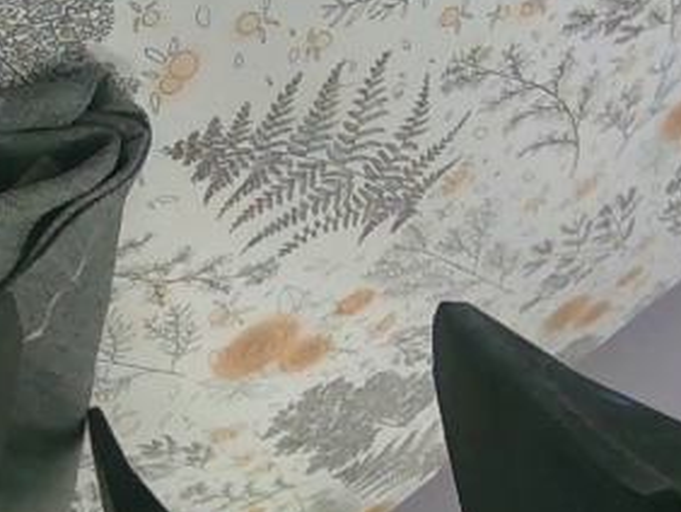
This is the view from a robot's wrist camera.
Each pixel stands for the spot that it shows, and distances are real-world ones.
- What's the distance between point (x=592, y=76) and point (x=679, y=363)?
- approximately 0.401 m
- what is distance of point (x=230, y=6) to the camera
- approximately 0.281 m
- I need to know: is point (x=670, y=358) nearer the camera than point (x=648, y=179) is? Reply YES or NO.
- NO
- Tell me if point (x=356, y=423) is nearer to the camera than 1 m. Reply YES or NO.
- YES
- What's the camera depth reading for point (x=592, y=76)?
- approximately 0.437 m
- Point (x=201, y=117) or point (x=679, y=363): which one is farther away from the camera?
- point (x=679, y=363)
